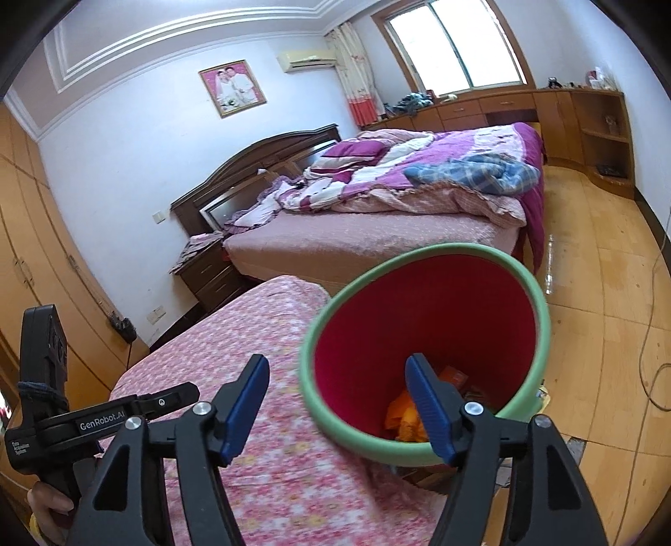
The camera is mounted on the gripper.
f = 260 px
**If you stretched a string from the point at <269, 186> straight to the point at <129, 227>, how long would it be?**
1.354 m

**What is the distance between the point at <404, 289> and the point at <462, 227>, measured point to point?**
0.342 m

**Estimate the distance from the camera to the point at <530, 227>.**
0.570 m

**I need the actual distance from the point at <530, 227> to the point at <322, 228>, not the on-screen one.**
0.766 m

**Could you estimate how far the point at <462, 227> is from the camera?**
0.552 m

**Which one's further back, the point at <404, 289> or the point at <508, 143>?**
The point at <508, 143>

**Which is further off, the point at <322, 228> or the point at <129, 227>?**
The point at <129, 227>

